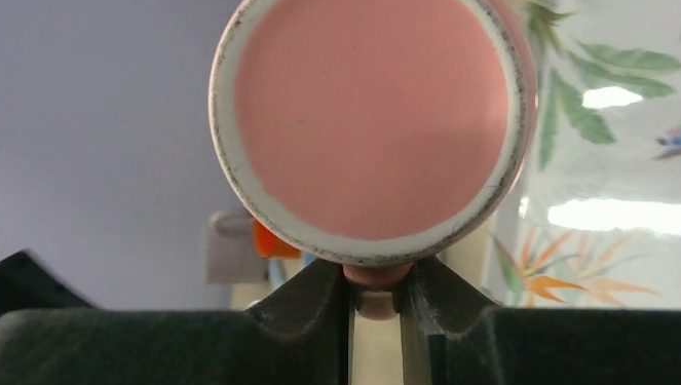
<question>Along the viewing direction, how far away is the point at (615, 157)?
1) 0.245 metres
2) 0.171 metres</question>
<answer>1) 0.245 metres</answer>
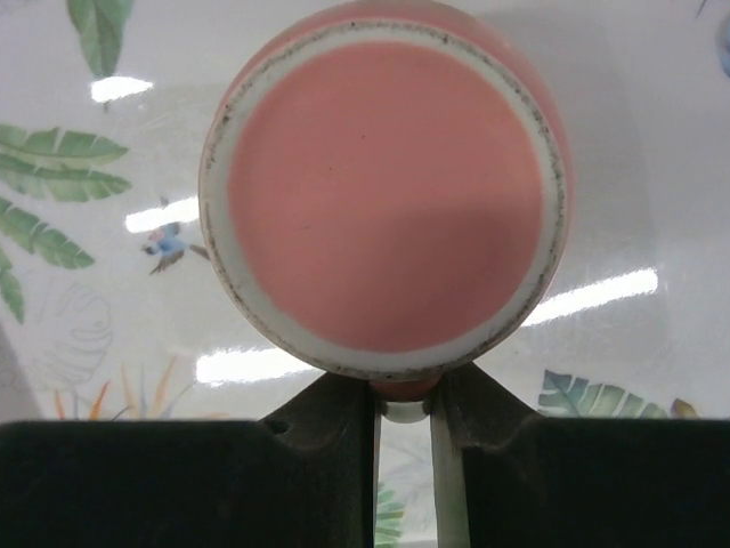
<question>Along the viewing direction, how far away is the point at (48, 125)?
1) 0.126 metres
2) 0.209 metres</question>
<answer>2) 0.209 metres</answer>
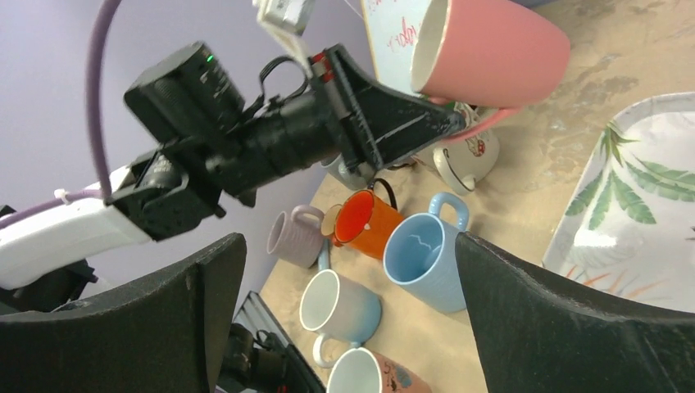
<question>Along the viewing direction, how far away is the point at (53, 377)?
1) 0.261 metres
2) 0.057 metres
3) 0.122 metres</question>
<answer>2) 0.057 metres</answer>
